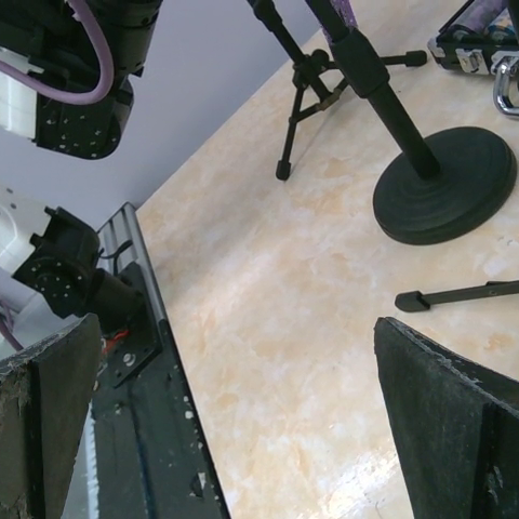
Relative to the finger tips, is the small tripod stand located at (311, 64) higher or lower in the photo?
The small tripod stand located at (311, 64) is higher in the photo.
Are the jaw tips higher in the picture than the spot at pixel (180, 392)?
Yes.
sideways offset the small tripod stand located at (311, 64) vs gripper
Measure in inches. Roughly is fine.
The horizontal offset in the image from the tool tip to the small tripod stand located at (311, 64) is 3 in to the right.
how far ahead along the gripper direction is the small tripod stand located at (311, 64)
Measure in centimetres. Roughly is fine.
The small tripod stand located at (311, 64) lies ahead of the gripper tips, along the gripper axis, by 42 cm.
